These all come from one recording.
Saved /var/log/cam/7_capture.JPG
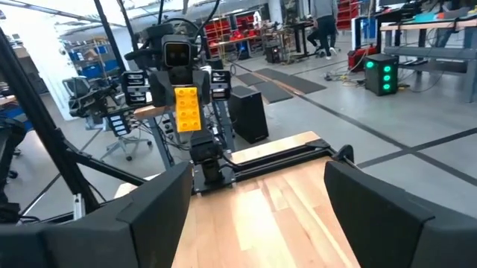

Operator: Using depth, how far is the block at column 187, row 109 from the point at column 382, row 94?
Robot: 11.9 ft
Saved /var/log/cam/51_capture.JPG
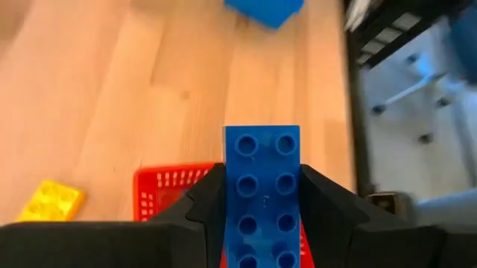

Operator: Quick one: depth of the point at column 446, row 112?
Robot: 5.2 ft
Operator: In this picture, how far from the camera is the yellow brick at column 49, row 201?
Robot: 0.7 ft
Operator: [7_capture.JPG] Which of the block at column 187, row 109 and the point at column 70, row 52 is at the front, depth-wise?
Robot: the block at column 187, row 109
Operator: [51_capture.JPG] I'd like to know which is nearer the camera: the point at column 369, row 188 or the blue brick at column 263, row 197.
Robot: the blue brick at column 263, row 197
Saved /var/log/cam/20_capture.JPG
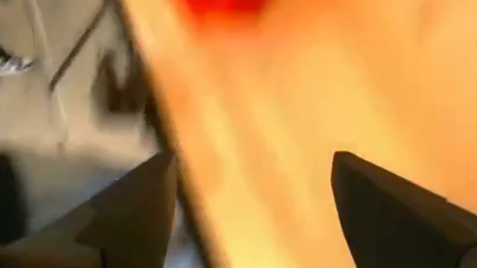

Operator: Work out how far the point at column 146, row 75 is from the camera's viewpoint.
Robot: 1.4 ft
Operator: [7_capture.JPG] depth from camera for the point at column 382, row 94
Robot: 10.8 ft
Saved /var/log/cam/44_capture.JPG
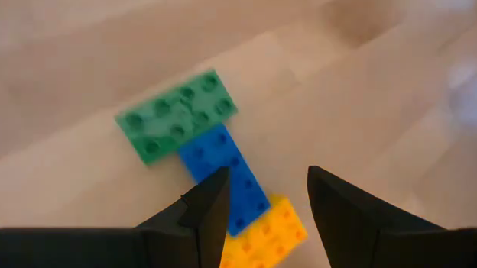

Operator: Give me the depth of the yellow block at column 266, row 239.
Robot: 0.5 ft
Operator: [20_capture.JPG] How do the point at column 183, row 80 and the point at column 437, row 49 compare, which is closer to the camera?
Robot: the point at column 437, row 49
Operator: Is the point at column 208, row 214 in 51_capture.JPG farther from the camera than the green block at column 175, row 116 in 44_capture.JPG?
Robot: no
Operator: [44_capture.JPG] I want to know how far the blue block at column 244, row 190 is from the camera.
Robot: 0.5 ft
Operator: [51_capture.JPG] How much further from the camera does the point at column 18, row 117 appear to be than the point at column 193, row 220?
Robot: 0.6 ft
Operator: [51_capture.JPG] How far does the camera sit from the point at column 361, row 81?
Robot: 1.3 ft
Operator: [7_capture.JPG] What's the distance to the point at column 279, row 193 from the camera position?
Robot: 2.1 ft
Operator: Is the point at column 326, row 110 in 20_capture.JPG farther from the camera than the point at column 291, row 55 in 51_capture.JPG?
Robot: no
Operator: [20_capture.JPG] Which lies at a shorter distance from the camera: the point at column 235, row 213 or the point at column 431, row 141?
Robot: the point at column 431, row 141
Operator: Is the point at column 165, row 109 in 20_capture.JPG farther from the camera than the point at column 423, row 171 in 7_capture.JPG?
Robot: no
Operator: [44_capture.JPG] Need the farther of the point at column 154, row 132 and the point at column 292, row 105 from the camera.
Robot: the point at column 292, row 105
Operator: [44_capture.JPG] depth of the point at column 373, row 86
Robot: 0.8 ft
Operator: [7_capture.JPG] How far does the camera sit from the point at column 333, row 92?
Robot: 12.6 ft
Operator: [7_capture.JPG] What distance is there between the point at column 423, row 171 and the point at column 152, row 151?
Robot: 9.1 ft
